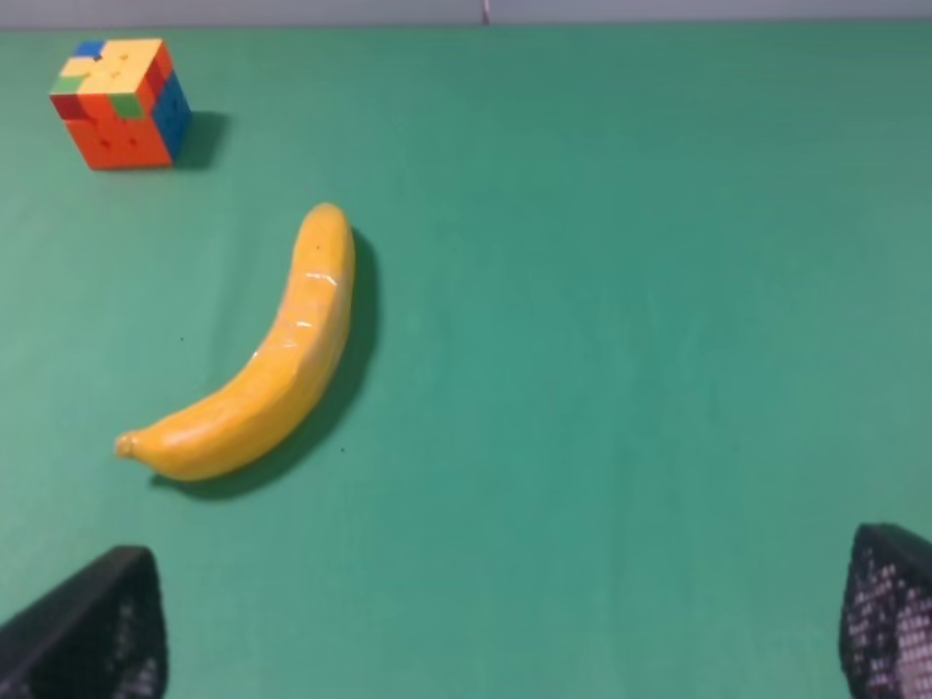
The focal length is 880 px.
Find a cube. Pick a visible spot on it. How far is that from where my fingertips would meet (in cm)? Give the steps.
Where the fingertips would meet: at (487, 571), depth: about 12.0 cm
Cube: at (118, 98), depth: about 53.2 cm
Ahead = object depth - fingertip depth = 53.2 - 12.0 = 41.2 cm
Right of the fingertips: about -21.0 cm
Down from the fingertips: about -18.0 cm
Distance = sqrt(ahead^2 + right^2 + down^2) = sqrt(41.2^2 + (-21.0)^2 + (-18.0)^2) = 49.6 cm
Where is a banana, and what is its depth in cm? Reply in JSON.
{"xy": [201, 443], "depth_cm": 40.1}
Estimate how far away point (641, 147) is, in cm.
56.8
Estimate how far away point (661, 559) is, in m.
0.385
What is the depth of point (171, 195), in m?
0.562
